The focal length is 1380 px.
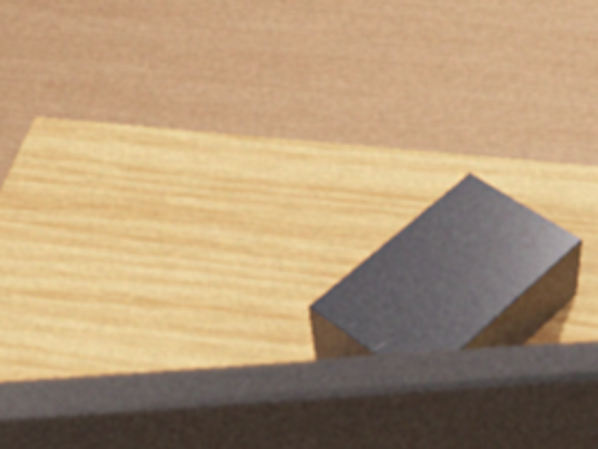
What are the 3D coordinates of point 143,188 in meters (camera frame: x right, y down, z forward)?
(-0.095, -0.021, 0.853)

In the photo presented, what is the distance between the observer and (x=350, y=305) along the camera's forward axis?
2.340 ft

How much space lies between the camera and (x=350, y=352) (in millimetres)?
711

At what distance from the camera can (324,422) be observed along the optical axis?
0.226m

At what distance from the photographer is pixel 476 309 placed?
704 mm

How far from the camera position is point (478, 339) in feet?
2.286

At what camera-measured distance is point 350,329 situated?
0.703 m

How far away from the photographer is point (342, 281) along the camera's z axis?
72.5cm

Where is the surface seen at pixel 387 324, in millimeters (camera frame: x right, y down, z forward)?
(45, 51, 702)

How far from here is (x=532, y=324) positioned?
73.8cm

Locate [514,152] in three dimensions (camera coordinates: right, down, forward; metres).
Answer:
(0.277, -0.092, 1.778)

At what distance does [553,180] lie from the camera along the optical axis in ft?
2.710
